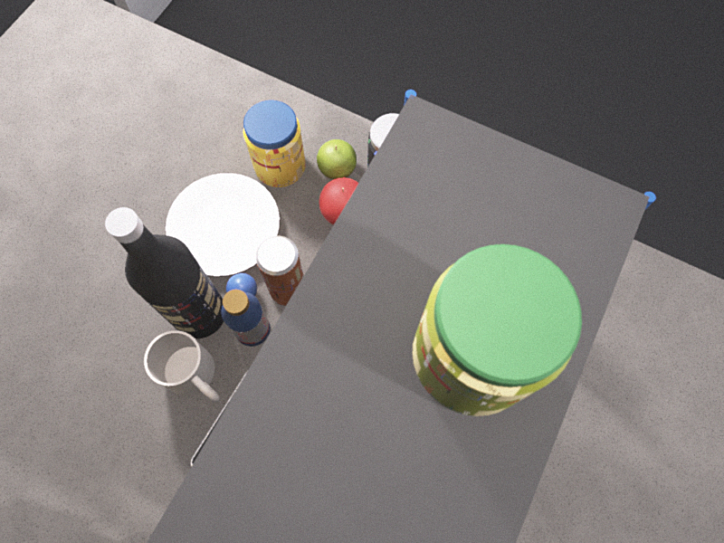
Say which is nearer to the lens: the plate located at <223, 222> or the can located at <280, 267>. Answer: the can
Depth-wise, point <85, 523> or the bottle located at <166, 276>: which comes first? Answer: The bottle located at <166, 276>, by the look of it.
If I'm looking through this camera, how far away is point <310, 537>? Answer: Close to 0.388 m.
